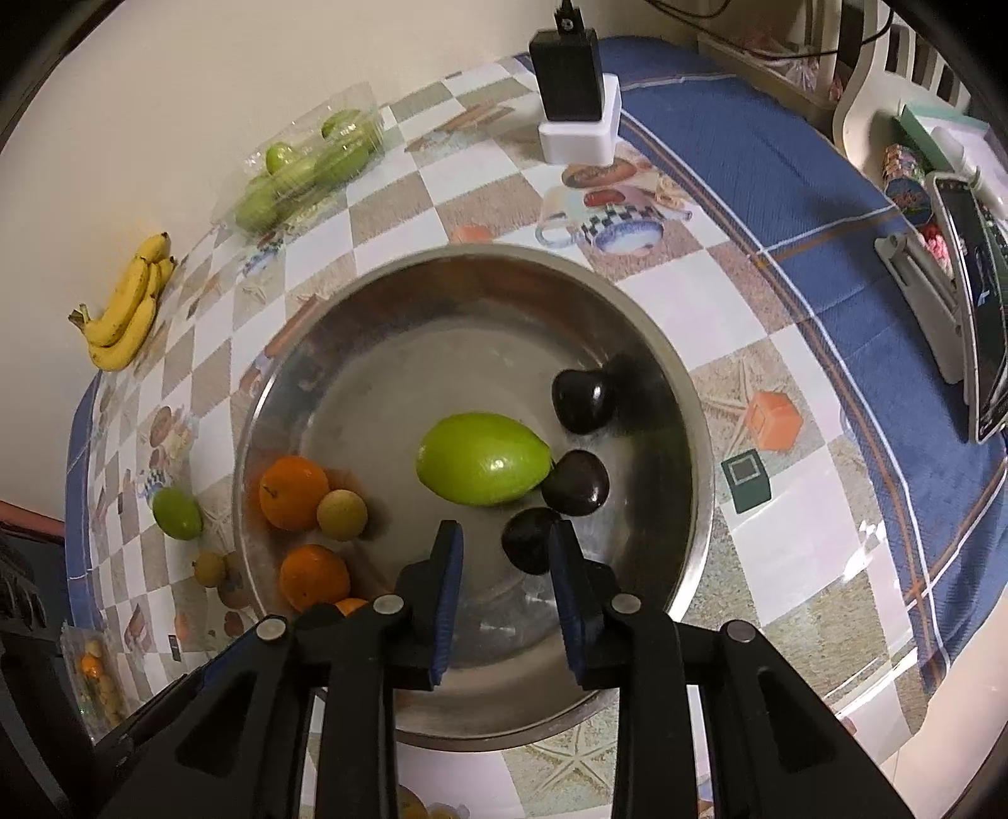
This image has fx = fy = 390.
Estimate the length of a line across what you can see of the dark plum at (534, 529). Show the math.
True span ≈ 2.8 cm
Opposite edges: (517, 568), (545, 507)
Span in the image = √((545 − 517)² + (568 − 507)²) = 67 px
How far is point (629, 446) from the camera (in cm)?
15.9
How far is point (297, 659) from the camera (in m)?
0.062
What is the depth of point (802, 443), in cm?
14.1
